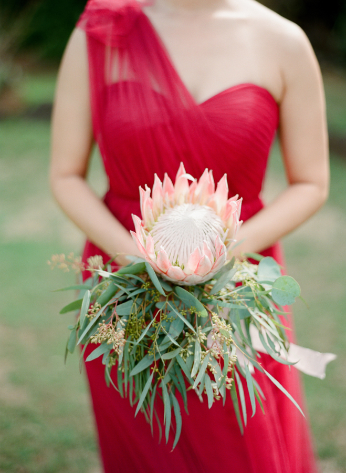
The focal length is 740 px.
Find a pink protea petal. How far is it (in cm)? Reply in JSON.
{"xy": [157, 197], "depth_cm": 104.8}
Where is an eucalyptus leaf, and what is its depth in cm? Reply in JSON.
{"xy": [177, 419], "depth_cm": 106.4}
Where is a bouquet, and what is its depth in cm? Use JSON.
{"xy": [183, 306], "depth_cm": 107.5}
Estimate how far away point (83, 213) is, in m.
1.293
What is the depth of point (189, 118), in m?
1.237
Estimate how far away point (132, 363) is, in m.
1.062
